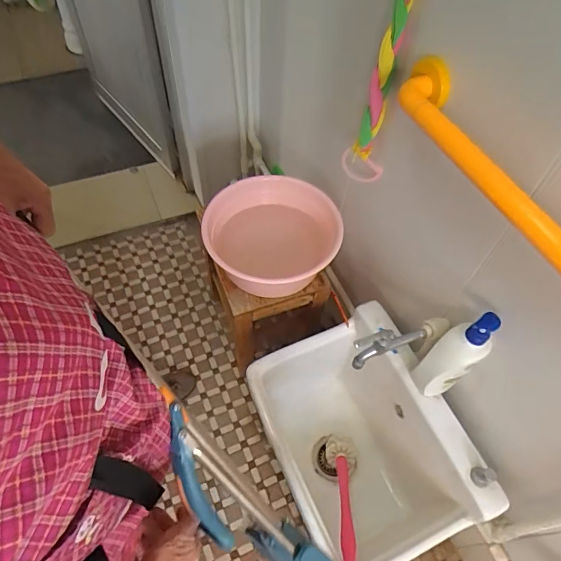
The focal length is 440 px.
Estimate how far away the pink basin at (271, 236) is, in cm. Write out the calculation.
Opposite edges: (200, 231), (344, 231)
True size ≈ 34.9 cm
Apparent size = 344 - 200 = 144 px
Depth = focal length × true size / apparent size = 440 × 34.9 / 144 = 106.6 cm
